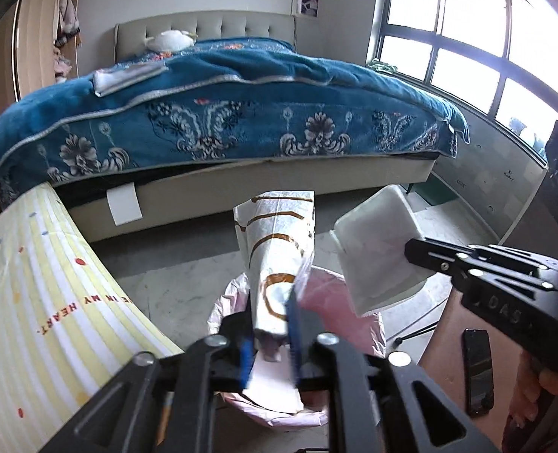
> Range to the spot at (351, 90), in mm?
Its depth is about 515 millimeters.
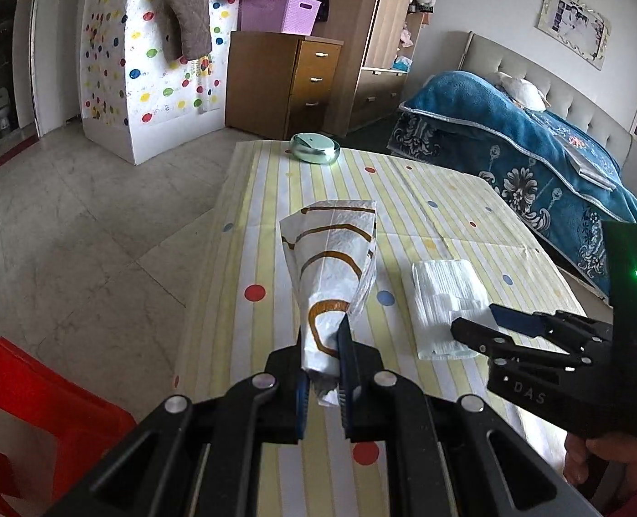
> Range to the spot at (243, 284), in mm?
Its depth is about 200 millimeters.
